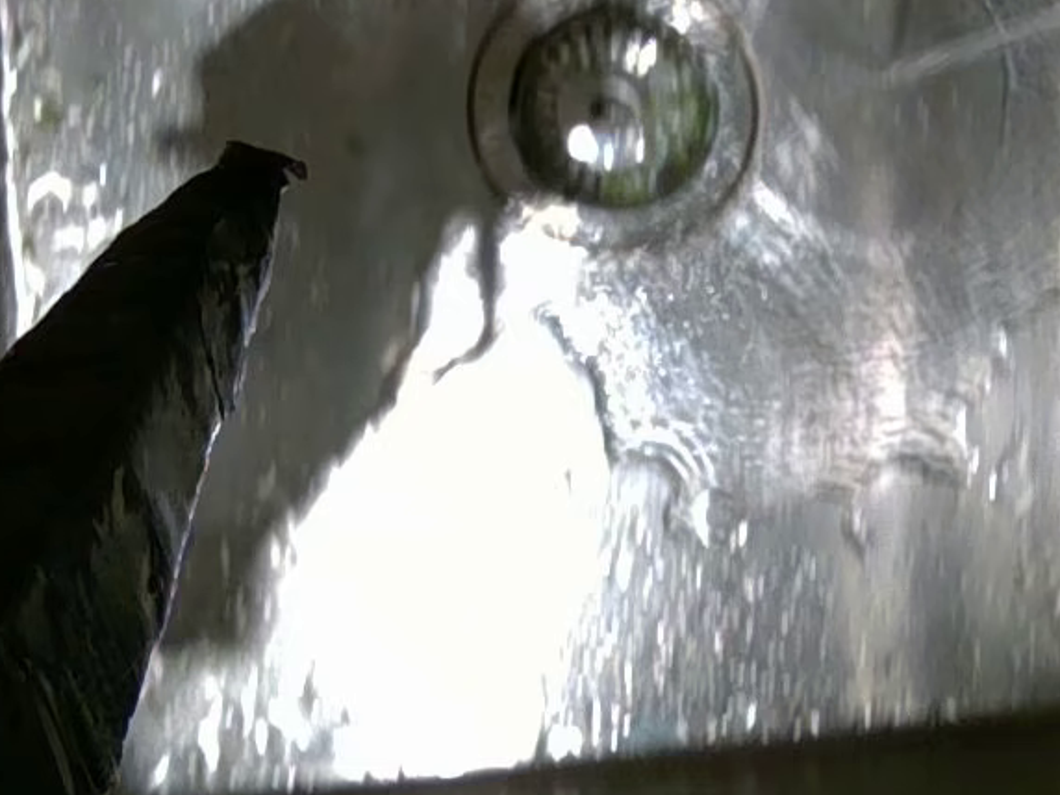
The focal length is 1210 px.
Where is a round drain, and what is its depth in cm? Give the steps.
Position in the image: (608, 76)
Edges: (473, 135), (750, 74)
Span in the image = sqrt((750 - 473)^2 + (135 - 74)^2) = 284 px
Physical span: about 11.6 cm
Distance from the camera = focal length * physical span / span in the image = 1210 * 11.6 / 284 = 49.4 cm
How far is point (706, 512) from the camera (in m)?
0.509
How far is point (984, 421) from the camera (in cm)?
52.5
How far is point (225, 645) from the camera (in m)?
0.483
